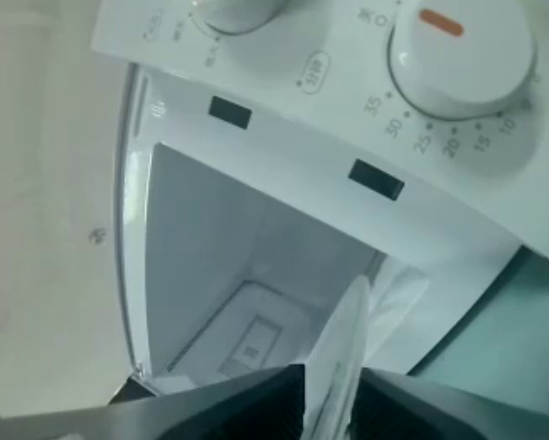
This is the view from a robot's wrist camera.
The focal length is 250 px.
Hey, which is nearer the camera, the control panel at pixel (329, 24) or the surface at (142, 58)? control panel at pixel (329, 24)
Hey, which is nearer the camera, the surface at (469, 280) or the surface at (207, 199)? surface at (469, 280)
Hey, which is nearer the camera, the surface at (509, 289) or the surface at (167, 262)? surface at (509, 289)
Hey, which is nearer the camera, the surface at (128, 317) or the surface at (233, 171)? surface at (233, 171)
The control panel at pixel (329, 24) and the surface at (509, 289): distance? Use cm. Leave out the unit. 14.6
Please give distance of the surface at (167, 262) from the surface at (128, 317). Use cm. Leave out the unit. 7.5
